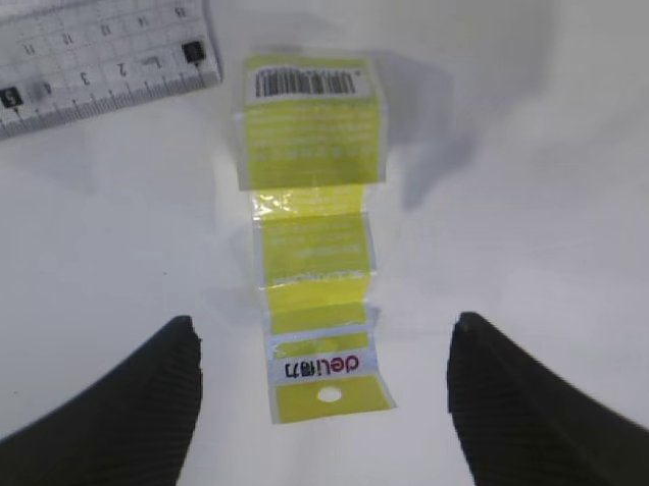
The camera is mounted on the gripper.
Please report the distance between the lens and the point at (463, 142).
=> 16.0 centimeters
Depth to the point at (521, 399), please.
=> 8.3 centimeters
Please compute the straight-line distance between the point at (49, 397) and the point at (521, 399).
=> 16.8 centimeters
What's the as-the-crow-flies distance from the point at (18, 320) to the point at (463, 142)?
=> 15.8 centimeters
